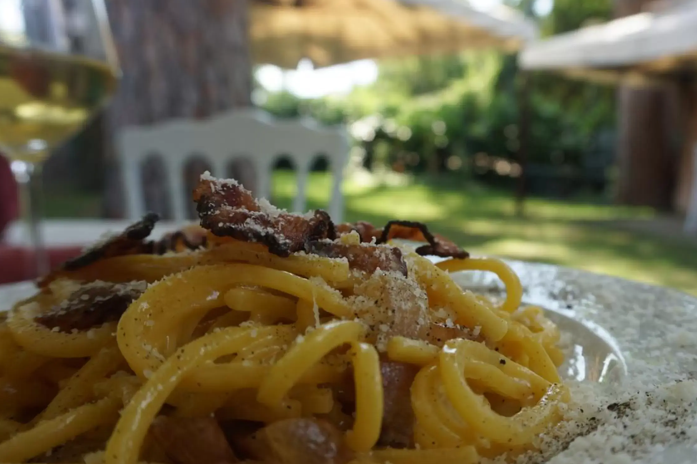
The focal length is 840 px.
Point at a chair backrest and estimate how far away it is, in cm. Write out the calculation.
Pixel: (228, 149)
Edges: (120, 158), (348, 151)
Apparent size = √((348 − 120)² + (158 − 151)²) = 228 px
Actual size ≈ 40.0 cm
Depth = focal length × actual size / apparent size = 840 × 40.0 / 228 = 147.4 cm
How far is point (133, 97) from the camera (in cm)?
165.2
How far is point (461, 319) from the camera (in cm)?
69.0
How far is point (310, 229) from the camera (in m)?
0.662
